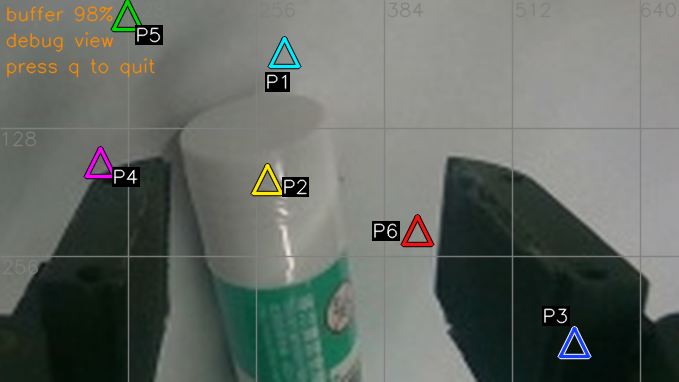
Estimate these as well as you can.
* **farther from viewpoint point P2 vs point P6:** point P6
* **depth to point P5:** 12.1 cm
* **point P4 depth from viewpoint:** 12.8 cm
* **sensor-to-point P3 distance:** 7.6 cm
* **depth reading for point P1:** 13.8 cm
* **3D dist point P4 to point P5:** 2.7 cm
